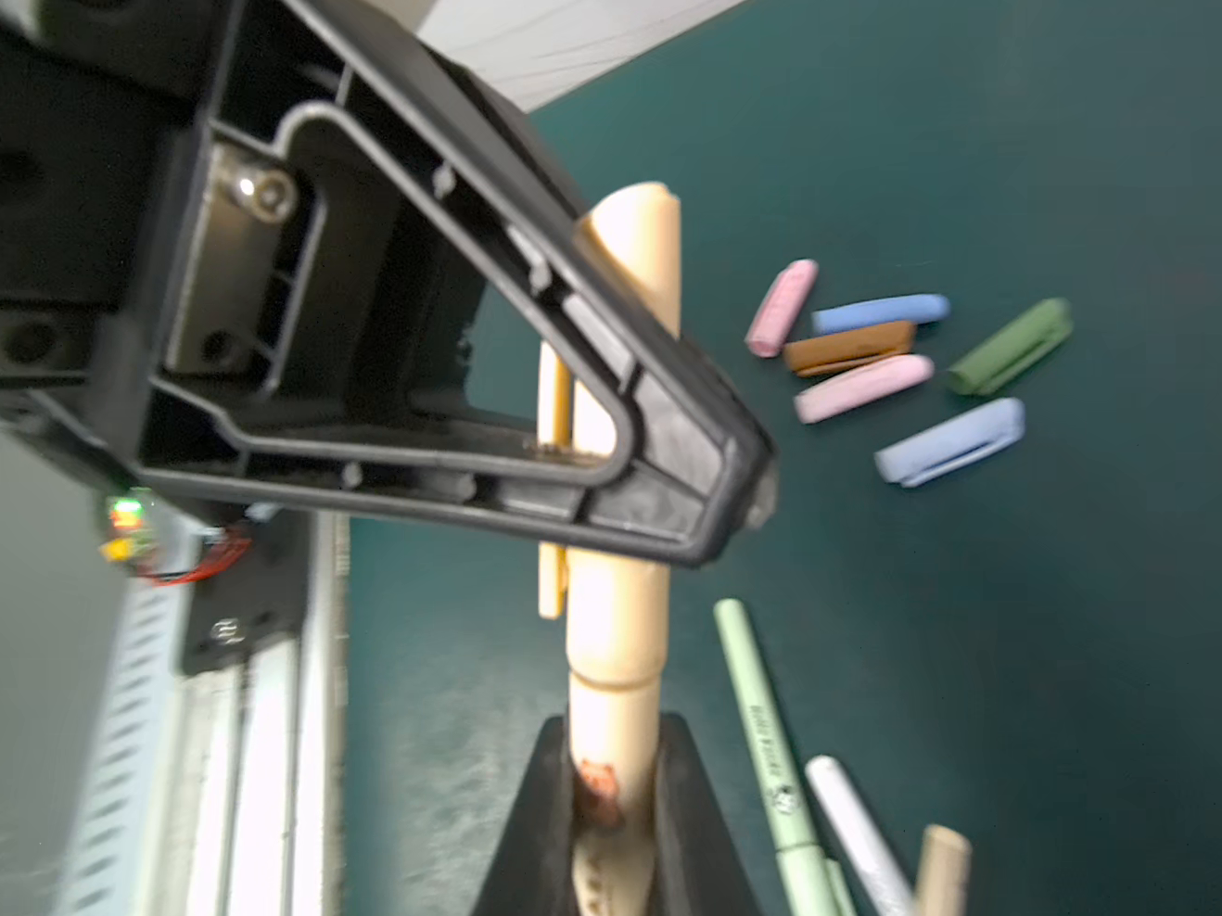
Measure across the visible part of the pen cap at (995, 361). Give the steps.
Actual size ≈ 6.2 cm
Edges: (955, 391), (1069, 308)
Apparent size = √((1069 − 955)² + (391 − 308)²) = 141 px
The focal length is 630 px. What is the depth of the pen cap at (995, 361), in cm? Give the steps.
Distance from the camera = focal length × actual size ÷ apparent size = 630 × 6.2 ÷ 141 = 27.7 cm
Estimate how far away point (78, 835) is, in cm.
28.4
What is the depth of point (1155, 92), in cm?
34.9
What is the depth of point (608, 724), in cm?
8.0
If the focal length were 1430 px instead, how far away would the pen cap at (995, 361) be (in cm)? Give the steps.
Distance from the camera = focal length × actual size ÷ apparent size = 1430 × 6.2 ÷ 141 = 62.9 cm
